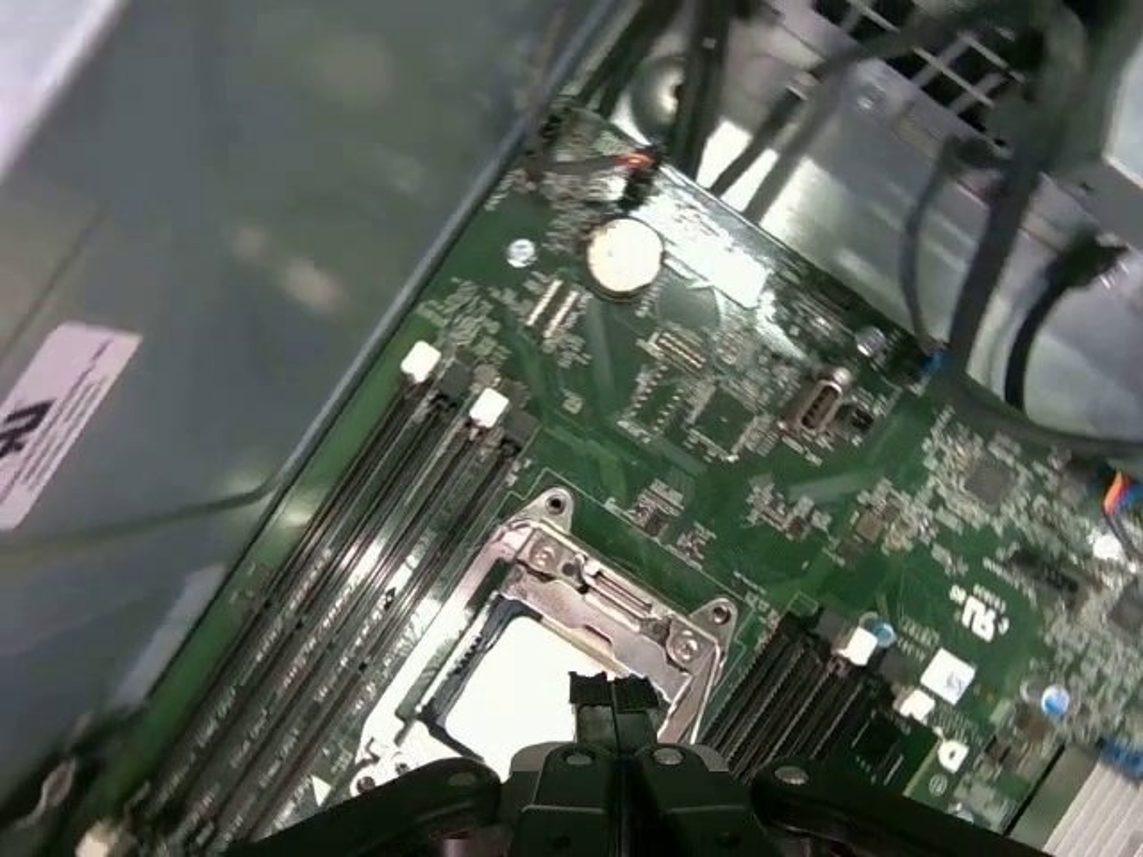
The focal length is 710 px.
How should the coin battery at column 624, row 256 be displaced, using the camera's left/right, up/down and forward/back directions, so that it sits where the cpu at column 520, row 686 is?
left 0.028 meters, down 0.116 meters, back 0.001 meters

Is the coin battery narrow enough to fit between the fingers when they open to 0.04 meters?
yep

